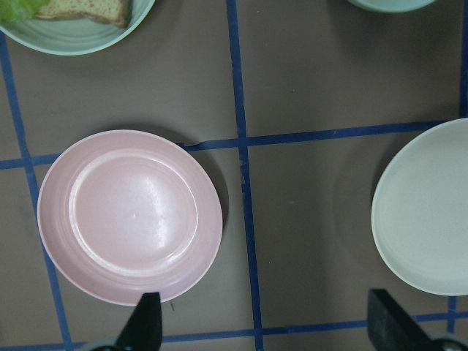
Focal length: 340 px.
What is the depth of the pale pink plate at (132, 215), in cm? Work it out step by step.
Physical size ≈ 20.1 cm
Opposite edges: (39, 228), (220, 206)
Size in pixels = √((220 − 39)² + (228 − 206)²) = 182 px
Depth = focal length × physical size / size in pixels = 340 × 20.1 / 182 = 37.5 cm
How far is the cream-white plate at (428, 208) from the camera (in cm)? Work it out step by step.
Physical size ≈ 17.5 cm
Opposite edges: (419, 135), (419, 289)
Size in pixels = 289 − 135 = 154 px
Depth = focal length × physical size / size in pixels = 340 × 17.5 / 154 = 38.6 cm
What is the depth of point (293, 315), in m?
0.423
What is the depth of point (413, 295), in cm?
41.7
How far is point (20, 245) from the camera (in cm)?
40.5
